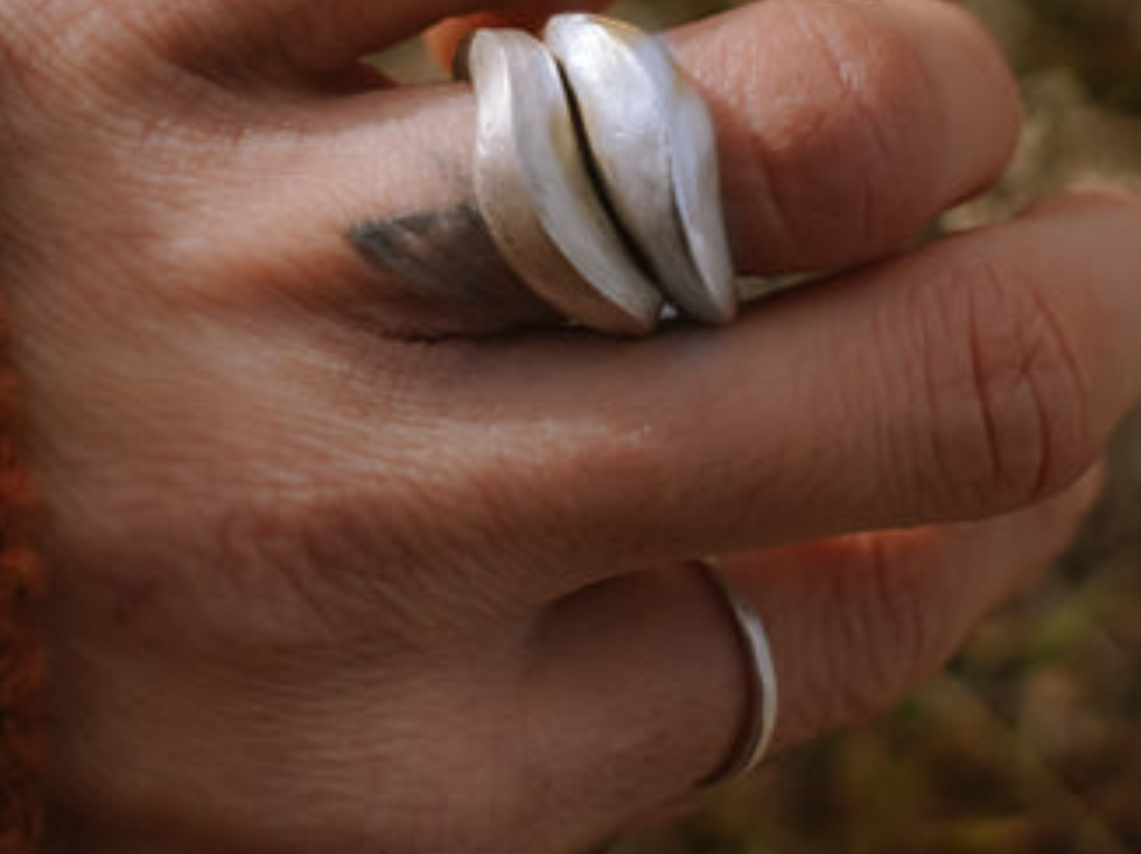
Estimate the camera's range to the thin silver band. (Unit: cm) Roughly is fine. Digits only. 21
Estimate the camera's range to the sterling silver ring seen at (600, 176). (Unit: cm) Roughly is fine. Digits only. 19
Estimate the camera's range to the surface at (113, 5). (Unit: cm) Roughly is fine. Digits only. 20
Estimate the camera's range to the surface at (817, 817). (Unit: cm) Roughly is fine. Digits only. 27
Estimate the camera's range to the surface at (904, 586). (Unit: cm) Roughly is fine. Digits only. 22
